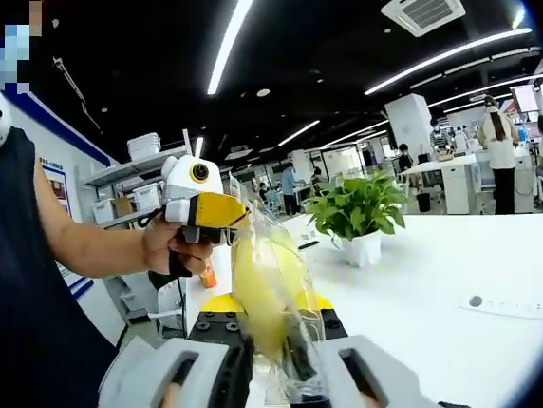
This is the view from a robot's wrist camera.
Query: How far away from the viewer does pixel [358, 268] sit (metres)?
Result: 0.64 m
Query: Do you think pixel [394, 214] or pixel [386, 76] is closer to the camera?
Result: pixel [394, 214]
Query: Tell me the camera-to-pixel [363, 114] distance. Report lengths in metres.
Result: 5.04 m
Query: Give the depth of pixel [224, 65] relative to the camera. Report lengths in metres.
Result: 1.82 m
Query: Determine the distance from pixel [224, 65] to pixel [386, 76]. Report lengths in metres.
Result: 3.22 m
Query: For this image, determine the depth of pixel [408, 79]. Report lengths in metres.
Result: 3.18 m
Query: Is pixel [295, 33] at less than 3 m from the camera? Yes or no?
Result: yes
